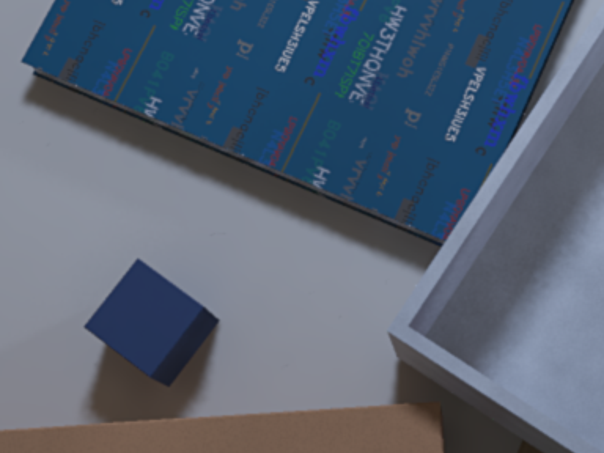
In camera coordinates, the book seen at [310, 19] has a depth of 0.587 metres.
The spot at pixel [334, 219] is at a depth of 0.582 metres.
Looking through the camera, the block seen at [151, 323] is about 0.543 metres away.
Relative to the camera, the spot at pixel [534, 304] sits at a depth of 0.556 metres.
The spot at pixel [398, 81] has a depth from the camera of 0.575 metres.
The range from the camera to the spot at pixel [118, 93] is 0.590 metres.
